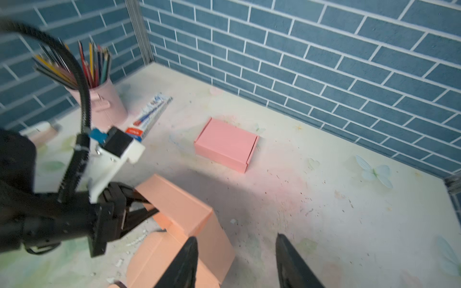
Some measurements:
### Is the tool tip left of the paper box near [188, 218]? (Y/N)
N.

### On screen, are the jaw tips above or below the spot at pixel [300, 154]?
In the picture, the jaw tips are below the spot at pixel [300, 154].

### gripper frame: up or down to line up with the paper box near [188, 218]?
It's down.

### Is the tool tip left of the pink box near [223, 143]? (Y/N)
N.

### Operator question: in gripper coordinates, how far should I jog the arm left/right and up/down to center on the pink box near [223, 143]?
Move 1.0 inches left and 3.6 inches down.

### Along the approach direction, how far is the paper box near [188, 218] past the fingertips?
2.9 inches ahead.

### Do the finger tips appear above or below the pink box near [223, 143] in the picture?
The finger tips appear below the pink box near [223, 143] in the picture.

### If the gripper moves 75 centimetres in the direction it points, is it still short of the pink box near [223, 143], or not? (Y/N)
N.

